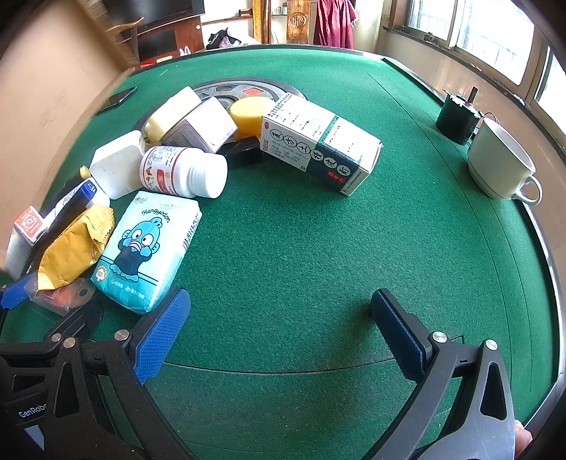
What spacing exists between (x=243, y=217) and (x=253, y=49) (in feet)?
1.79

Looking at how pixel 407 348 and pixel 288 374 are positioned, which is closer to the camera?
pixel 407 348

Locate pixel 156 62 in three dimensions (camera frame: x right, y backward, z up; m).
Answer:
(-0.381, -0.434, 0.516)

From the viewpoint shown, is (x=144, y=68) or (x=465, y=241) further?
(x=144, y=68)

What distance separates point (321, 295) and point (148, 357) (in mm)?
90

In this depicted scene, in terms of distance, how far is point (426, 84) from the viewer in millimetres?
330

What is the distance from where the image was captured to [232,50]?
1.384 feet

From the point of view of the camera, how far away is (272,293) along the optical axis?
0.376 ft

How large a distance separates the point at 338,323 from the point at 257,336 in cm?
4.3

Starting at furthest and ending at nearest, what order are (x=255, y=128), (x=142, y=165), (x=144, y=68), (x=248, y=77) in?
(x=144, y=68)
(x=248, y=77)
(x=255, y=128)
(x=142, y=165)

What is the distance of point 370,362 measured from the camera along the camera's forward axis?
9.3 cm

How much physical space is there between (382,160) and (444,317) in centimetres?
13.9

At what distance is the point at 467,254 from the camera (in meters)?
0.12

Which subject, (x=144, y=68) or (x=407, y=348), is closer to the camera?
(x=407, y=348)

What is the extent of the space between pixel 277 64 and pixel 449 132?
31.8 centimetres

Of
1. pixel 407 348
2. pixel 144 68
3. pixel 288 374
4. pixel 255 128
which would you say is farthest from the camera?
pixel 144 68

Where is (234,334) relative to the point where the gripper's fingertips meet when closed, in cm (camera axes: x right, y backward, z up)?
(-2.5, 2.6, -1.7)

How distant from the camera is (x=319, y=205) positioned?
146 mm

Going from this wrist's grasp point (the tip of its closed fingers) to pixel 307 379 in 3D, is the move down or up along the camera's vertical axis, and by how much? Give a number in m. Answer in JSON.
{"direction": "down", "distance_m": 0.037}

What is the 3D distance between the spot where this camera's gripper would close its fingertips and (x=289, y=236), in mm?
34

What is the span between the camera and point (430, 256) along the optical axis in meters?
0.12

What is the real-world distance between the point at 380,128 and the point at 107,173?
26.5 cm

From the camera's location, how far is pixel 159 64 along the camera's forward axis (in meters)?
0.43

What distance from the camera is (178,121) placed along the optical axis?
0.450 feet

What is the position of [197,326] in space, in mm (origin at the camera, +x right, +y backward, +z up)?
(-45, -104, -51)

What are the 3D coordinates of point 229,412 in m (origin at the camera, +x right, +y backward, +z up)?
(-0.026, -0.079, -0.091)

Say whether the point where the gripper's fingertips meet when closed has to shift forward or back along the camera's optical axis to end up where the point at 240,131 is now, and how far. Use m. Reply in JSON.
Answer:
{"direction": "forward", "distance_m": 0.033}
